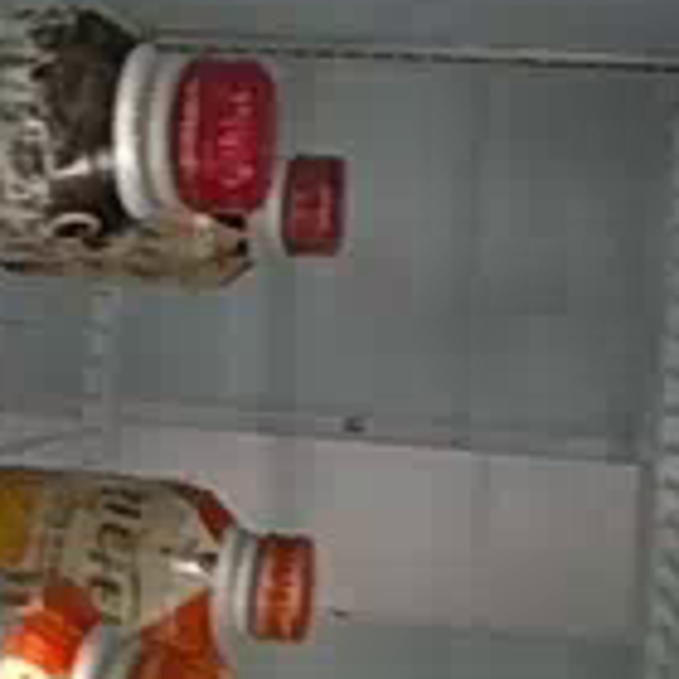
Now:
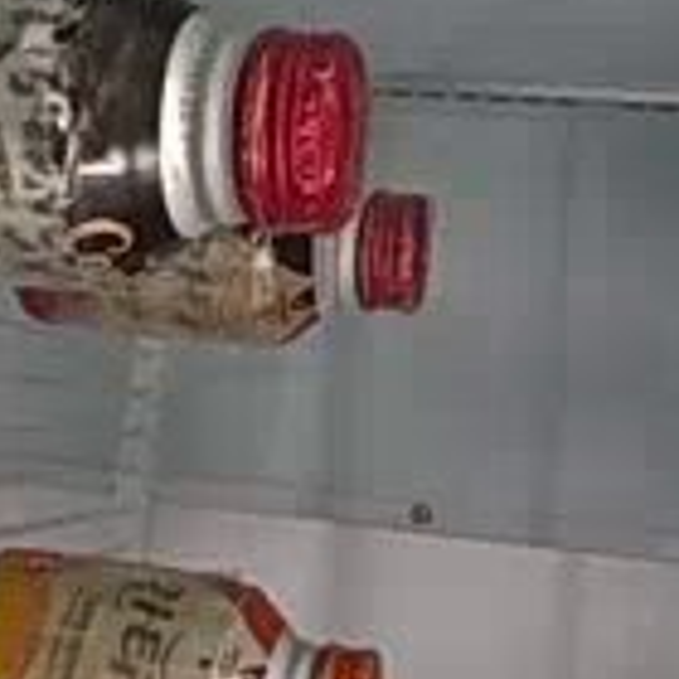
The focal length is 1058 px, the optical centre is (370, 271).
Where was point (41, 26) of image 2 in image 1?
[19, 67]
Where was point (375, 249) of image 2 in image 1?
[298, 205]
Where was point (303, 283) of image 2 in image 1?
[237, 236]
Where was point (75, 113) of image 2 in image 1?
[50, 134]
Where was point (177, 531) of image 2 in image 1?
[140, 446]
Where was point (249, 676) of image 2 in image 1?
[204, 560]
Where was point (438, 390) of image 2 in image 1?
[367, 316]
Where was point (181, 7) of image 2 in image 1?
[128, 42]
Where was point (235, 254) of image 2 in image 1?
[178, 214]
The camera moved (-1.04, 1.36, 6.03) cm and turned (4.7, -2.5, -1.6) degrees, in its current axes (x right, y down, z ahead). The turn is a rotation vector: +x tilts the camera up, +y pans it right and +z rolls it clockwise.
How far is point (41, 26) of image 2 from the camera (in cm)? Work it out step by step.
Same point in image 1: (19, 67)
Lens distortion: small
Corrected for the turn = (19, 67) rotated by (-4.7, 2.5, 1.6) degrees = (78, 149)
Shift in y = 149 - 26 = 123 px
Pixels from centre = 149 - 271 = -122 px
Depth = (focal length * move down - pixels from centre * move ahead) / shift = (1058 * 1.36 - (-122) * 6.03) / 123 = (1438.88 - (-735.66)) / 123 = 2174.54 / 123 = 17.7 cm
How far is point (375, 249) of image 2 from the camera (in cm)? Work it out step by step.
Same point in image 1: (298, 205)
Lens distortion: small
Corrected for the turn = (298, 205) rotated by (-4.7, 2.5, 1.6) degrees = (345, 291)
Shift in y = 291 - 249 = 42 px
Pixels from centre = 291 - 271 = 20 px
Depth = (focal length * move down - pixels from centre * move ahead) / shift = (1058 * 1.36 - 20 * 6.03) / 42 = (1438.88 - 120.6) / 42 = 1318.28 / 42 = 31.4 cm
